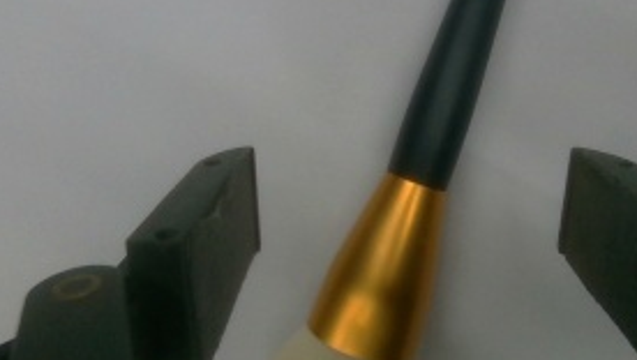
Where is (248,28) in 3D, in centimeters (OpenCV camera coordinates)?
(-2.1, -4.6, 15.1)

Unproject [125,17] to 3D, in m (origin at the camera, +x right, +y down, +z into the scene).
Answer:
(-0.060, -0.051, 0.158)

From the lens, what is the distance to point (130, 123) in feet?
0.530

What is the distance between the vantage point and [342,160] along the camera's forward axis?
0.488ft

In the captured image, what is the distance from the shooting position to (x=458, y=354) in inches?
5.81

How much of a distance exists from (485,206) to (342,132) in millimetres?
47

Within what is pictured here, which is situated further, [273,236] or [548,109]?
[273,236]

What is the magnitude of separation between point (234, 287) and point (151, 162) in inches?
3.39

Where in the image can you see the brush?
(418, 204)

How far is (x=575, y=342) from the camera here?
140 mm

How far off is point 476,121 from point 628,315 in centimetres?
7.2

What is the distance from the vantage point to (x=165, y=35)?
0.513 ft

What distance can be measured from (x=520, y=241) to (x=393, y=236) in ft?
0.126

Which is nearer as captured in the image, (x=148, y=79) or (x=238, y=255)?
(x=238, y=255)

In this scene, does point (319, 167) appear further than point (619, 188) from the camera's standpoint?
Yes

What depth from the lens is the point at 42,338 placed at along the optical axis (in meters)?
0.060

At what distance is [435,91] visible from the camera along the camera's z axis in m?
0.133

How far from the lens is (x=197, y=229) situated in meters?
0.072
